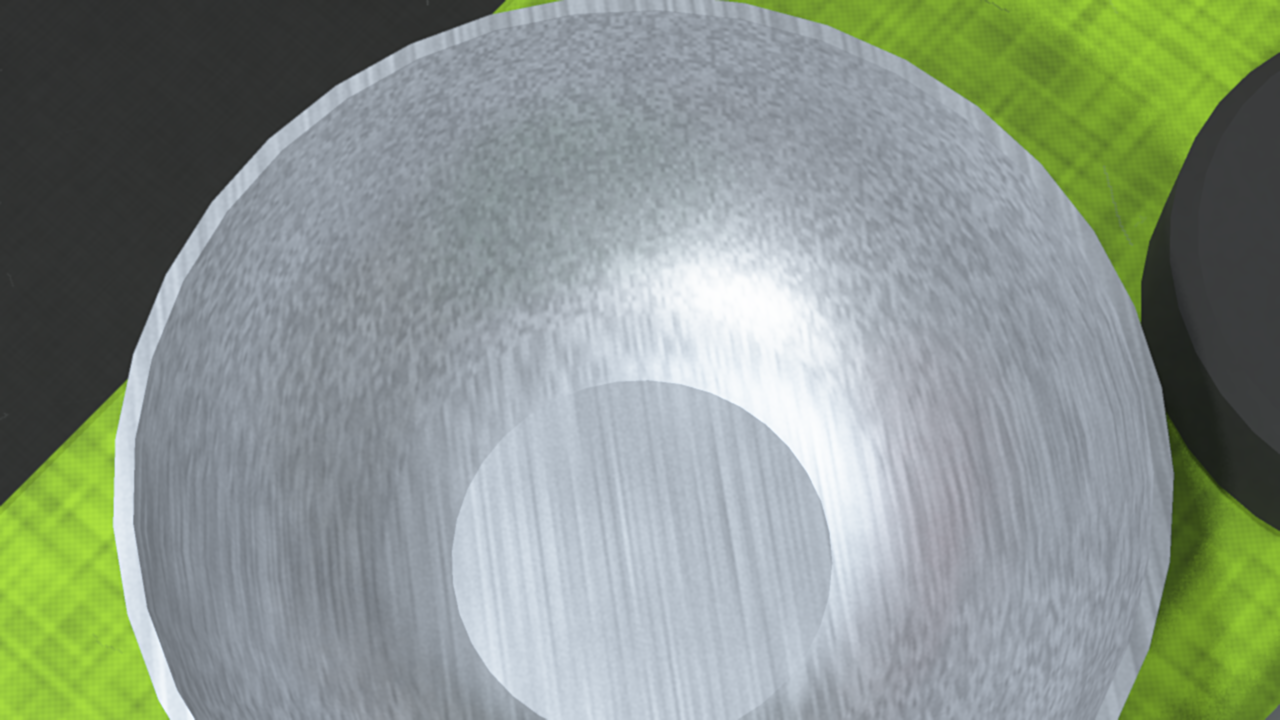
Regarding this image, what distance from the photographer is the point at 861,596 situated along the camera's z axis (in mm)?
439

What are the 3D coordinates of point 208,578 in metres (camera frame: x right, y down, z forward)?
(-0.070, 0.035, 0.409)

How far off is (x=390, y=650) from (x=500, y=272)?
70mm

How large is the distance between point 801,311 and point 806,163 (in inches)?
1.09

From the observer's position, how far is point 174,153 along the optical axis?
131.4 cm

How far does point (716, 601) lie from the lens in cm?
43.9

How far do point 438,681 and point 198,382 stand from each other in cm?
6.6

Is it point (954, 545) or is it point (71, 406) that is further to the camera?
point (71, 406)

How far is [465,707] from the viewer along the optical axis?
1.413ft

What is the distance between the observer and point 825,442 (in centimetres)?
44.9

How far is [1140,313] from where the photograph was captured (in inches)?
18.28

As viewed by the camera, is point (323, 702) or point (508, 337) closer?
point (323, 702)

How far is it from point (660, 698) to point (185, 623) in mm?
84

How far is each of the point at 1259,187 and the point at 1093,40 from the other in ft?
0.205

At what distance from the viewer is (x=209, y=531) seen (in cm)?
41.3

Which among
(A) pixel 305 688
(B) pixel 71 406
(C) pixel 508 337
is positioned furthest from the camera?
(B) pixel 71 406

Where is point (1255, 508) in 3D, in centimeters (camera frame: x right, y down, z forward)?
(10.8, 2.6, 44.3)

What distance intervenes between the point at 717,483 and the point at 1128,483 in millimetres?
78

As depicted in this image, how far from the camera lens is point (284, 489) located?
0.430 meters

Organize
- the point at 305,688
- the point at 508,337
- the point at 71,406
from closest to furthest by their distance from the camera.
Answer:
the point at 305,688 → the point at 508,337 → the point at 71,406

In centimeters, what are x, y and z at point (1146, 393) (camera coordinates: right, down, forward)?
(8.0, 0.5, 39.8)

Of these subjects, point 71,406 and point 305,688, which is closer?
point 305,688

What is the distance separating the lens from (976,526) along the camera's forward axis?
432 millimetres
